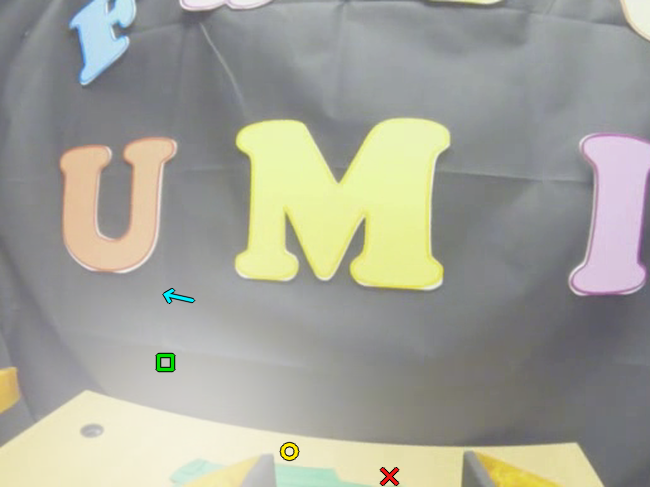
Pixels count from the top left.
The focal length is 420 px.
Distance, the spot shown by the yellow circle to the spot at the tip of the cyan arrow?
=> Around 41.9 cm.
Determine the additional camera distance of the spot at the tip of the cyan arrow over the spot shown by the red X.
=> Around 15.8 cm.
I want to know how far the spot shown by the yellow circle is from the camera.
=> Around 67.4 cm.
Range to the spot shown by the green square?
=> Around 74.9 cm.
